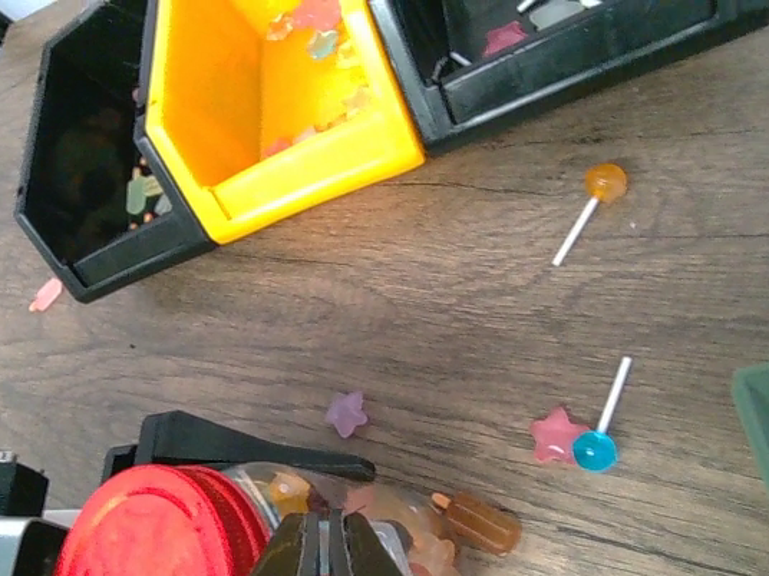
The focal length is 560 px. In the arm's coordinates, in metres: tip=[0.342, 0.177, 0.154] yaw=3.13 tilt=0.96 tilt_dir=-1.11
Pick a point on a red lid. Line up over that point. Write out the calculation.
Red lid: at (161, 550)
Going straight down, the gripper lands at: (322, 545)
Error right in the picture ≈ -0.045 m
Error up in the picture ≈ -0.001 m
Picture right, in the arm's axes = (cos(yaw), sin(yaw)) = (cos(3.13), sin(3.13)) = (-1.000, 0.012)
Picture up, in the arm's axes = (-sin(yaw), cos(yaw)) = (-0.012, -1.000)
Move = error right × picture right + error up × picture up = -0.045 × (-1.000, 0.012) + (-0.001) × (-0.012, -1.000) = (0.045, 0.000) m
New position = tip + move = (0.342, 0.177) + (0.045, 0.000) = (0.387, 0.177) m
Distance to move = √(0.045² + 0.000²) = 0.045 m
Lined up before moving (within 0.02 m)? 0.045 ≥ 0.02, so no
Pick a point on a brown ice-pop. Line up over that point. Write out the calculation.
Brown ice-pop: at (489, 529)
Going straight down, the gripper lands at: (322, 545)
Error right in the picture ≈ -0.012 m (measured in the arm's xy plane; from this camera angle, the point appears right of the landing spot)
Error up in the picture ≈ 0.009 m
Picture right, in the arm's axes = (cos(yaw), sin(yaw)) = (cos(3.13), sin(3.13)) = (-1.000, 0.012)
Picture up, in the arm's axes = (-sin(yaw), cos(yaw)) = (-0.012, -1.000)
Move = error right × picture right + error up × picture up = -0.012 × (-1.000, 0.012) + 0.009 × (-0.012, -1.000) = (0.012, -0.009) m
New position = tip + move = (0.342, 0.177) + (0.012, -0.009) = (0.354, 0.168) m
Distance to move = √(0.012² + (-0.009)²) = 0.015 m
Lined up before moving (within 0.02 m)? 0.015 < 0.02, so yes
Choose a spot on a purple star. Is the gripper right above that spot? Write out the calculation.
Purple star: at (346, 414)
Going straight down, the gripper lands at: (322, 545)
Error right in the picture ≈ -0.073 m (measured in the arm's xy plane; from this camera angle, the point appears right of the landing spot)
Error up in the picture ≈ 0.061 m
Picture right, in the arm's axes = (cos(yaw), sin(yaw)) = (cos(3.13), sin(3.13)) = (-1.000, 0.012)
Picture up, in the arm's axes = (-sin(yaw), cos(yaw)) = (-0.012, -1.000)
Move = error right × picture right + error up × picture up = -0.073 × (-1.000, 0.012) + 0.061 × (-0.012, -1.000) = (0.072, -0.062) m
New position = tip + move = (0.342, 0.177) + (0.072, -0.062) = (0.414, 0.115) m
Distance to move = √(0.072² + (-0.062)²) = 0.095 m
Lined up (within 0.02 m)? 0.095 ≥ 0.02, so no
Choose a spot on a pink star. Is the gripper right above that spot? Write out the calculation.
Pink star: at (555, 433)
Going straight down, the gripper lands at: (322, 545)
Error right in the picture ≈ 0.016 m
Error up in the picture ≈ 0.042 m
Picture right, in the arm's axes = (cos(yaw), sin(yaw)) = (cos(3.13), sin(3.13)) = (-1.000, 0.012)
Picture up, in the arm's axes = (-sin(yaw), cos(yaw)) = (-0.012, -1.000)
Move = error right × picture right + error up × picture up = 0.016 × (-1.000, 0.012) + 0.042 × (-0.012, -1.000) = (-0.017, -0.042) m
New position = tip + move = (0.342, 0.177) + (-0.017, -0.042) = (0.325, 0.135) m
Distance to move = √((-0.017)² + (-0.042)²) = 0.045 m
Lined up (within 0.02 m)? 0.045 ≥ 0.02, so no
